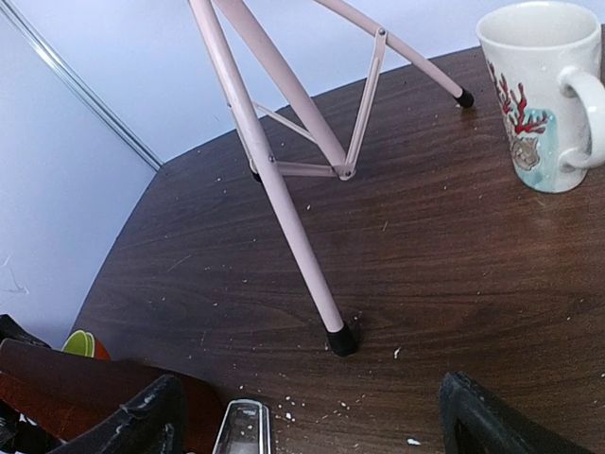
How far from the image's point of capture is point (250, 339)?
11.92 inches

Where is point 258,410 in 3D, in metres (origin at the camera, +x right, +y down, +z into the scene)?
(-0.042, 0.160, 0.245)

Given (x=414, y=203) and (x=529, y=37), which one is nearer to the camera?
(x=529, y=37)

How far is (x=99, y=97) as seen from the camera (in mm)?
716

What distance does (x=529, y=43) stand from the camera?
0.603 feet

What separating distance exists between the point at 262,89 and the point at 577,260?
1.942ft

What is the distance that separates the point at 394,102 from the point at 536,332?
0.35m

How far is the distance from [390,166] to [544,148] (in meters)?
0.18

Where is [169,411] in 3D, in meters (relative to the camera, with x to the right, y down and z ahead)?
(-0.041, 0.056, 0.079)

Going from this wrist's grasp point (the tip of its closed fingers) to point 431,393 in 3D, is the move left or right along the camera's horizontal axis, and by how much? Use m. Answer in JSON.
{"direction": "right", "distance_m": 0.084}

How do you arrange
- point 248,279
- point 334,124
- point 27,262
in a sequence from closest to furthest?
1. point 248,279
2. point 334,124
3. point 27,262

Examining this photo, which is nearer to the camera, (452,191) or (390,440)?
(390,440)

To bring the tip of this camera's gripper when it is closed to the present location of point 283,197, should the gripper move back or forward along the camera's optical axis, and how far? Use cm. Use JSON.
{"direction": "forward", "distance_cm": 11.2}

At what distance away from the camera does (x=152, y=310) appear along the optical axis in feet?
1.41

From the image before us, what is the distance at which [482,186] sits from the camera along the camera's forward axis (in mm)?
266

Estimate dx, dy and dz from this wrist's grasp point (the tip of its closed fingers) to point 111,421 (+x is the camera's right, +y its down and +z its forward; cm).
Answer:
(-5.1, -0.6, -3.2)

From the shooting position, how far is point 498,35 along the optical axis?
0.602ft

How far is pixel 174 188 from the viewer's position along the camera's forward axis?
0.67 m

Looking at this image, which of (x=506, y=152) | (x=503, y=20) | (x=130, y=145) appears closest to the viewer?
(x=503, y=20)

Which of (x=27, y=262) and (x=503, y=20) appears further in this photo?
(x=27, y=262)

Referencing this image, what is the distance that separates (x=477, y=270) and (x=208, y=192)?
46.3cm

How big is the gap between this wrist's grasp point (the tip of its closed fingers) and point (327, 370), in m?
0.16

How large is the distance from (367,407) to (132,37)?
0.77 metres

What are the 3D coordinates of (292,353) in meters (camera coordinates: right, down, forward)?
(-0.013, 0.114, 0.269)

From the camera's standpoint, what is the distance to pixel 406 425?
18.3 cm

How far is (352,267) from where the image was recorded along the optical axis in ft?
0.96

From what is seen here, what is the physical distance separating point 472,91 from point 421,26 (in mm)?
162
